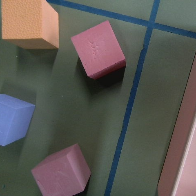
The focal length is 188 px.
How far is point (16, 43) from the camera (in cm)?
29.4
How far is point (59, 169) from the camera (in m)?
0.281
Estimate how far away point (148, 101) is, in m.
0.334
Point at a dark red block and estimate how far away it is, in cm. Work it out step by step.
Position in the image: (99, 49)
Endpoints: (80, 59), (118, 42)
Size in the image = √((118 − 80)² + (59 − 42)²) = 42 px
Actual size ≈ 6.1 cm
Distance = focal length × actual size ÷ size in the image = 188 × 6.1 ÷ 42 = 27.3 cm
